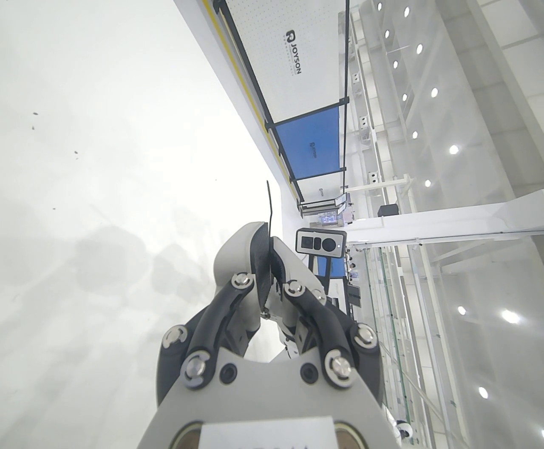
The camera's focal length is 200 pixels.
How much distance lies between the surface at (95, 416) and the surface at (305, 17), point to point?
2.37 m
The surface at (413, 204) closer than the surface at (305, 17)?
No
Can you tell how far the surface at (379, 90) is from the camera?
5.38 m
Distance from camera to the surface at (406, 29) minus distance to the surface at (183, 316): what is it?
4.32 m
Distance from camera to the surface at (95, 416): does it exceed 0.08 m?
Yes
